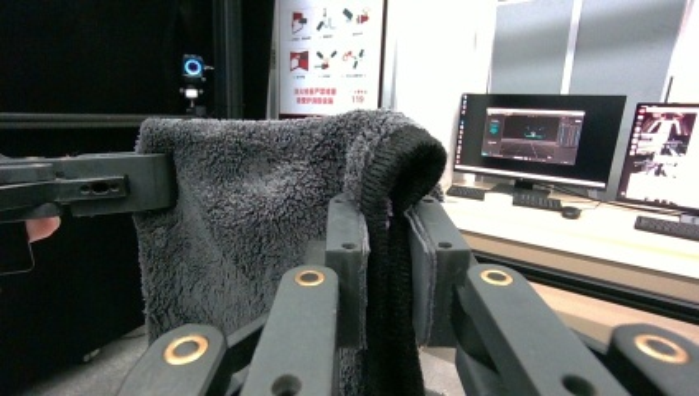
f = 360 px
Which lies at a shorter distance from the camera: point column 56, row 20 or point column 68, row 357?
Of point column 56, row 20 and point column 68, row 357, the camera is closer to point column 56, row 20.

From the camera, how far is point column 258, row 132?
Point column 258, row 132 is at a depth of 0.145 m.

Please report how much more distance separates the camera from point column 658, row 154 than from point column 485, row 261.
Compared with point column 485, row 261, point column 658, row 154 is farther from the lens by 0.293 m.

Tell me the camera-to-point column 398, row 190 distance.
Point column 398, row 190 is at a depth of 0.098 m.

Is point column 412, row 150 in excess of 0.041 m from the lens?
yes

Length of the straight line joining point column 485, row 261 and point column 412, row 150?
A string stretched from point column 485, row 261 to point column 412, row 150 would measure 0.946 m.

